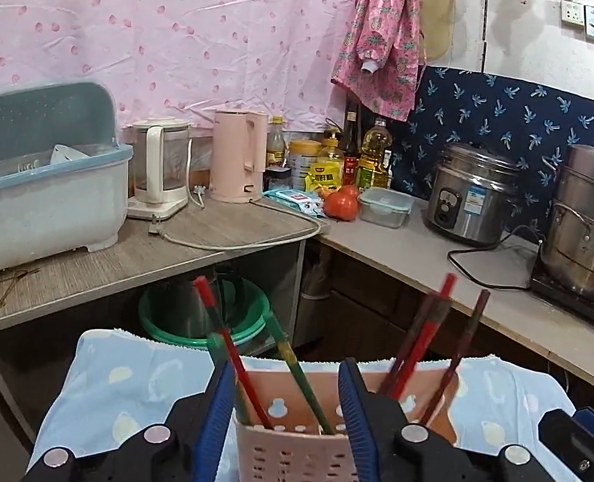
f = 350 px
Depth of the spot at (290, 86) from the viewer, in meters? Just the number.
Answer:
1.127
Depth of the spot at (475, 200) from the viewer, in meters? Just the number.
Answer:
0.843
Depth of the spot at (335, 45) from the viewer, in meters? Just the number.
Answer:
1.139
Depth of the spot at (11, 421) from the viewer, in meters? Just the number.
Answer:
0.446
